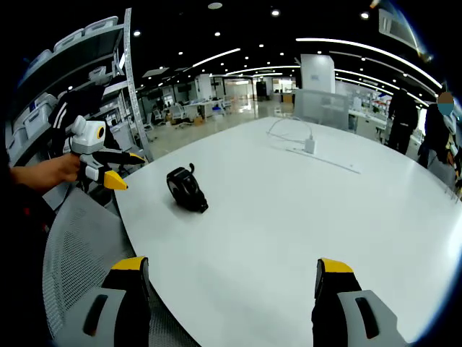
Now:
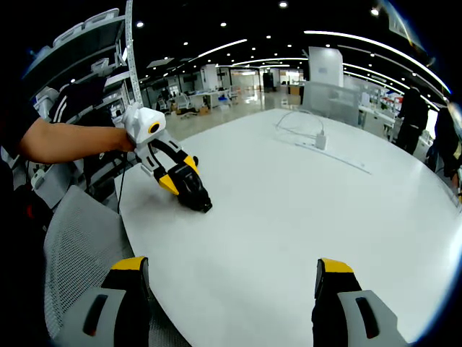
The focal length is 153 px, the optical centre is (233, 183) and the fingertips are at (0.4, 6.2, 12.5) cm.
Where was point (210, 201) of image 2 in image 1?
[207, 202]
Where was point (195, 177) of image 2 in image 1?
[193, 180]
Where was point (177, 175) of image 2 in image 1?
[176, 178]
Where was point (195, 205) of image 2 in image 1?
[193, 206]
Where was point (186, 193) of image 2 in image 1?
[184, 194]
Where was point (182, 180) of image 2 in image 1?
[180, 183]
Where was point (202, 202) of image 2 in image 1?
[199, 203]
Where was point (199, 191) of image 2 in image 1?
[196, 193]
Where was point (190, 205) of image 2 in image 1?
[188, 206]
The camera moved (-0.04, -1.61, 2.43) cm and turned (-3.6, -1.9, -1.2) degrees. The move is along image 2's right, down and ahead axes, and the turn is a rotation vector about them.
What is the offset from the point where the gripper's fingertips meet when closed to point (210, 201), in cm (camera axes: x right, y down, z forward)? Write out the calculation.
Same point in image 1: (207, 202)
Lens distortion: small
With the camera's turn undone = (207, 202) rotated by (3.6, 1.9, 1.2) degrees = (212, 192)
Parallax in y = 192 - 201 = -9 px, too small to triangulate
Depth ≈ 32.3 cm
Right of the camera = (x - centre x) * depth / focal length = (210 - 233) * 32.3 / 153 = -4.9 cm
Down from the camera = (y - centre y) * depth / focal length = (201 - 183) * 32.3 / 153 = 3.8 cm
Offset = (right, down, depth) - fingertips = (-4.9, 3.8, 32.3) - (0.4, 6.2, 12.5) = (-5.3, -2.4, 19.8) cm
Between the fingers? no
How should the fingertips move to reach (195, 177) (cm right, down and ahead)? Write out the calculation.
Same point in image 1: (193, 180)
Lens distortion: small
With the camera's turn undone = (193, 180) rotated by (3.6, 1.9, 1.2) degrees = (198, 170)
Parallax in y = 170 - 177 = -7 px, too small to triangulate
Depth ≈ 28.8 cm
Right of the camera = (x - centre x) * depth / focal length = (195 - 233) * 28.8 / 153 = -7.2 cm
Down from the camera = (y - centre y) * depth / focal length = (177 - 183) * 28.8 / 153 = -1.1 cm
Offset = (right, down, depth) - fingertips = (-7.2, -1.1, 28.8) - (0.4, 6.2, 12.5) = (-7.6, -7.3, 16.3) cm
Between the fingers? no
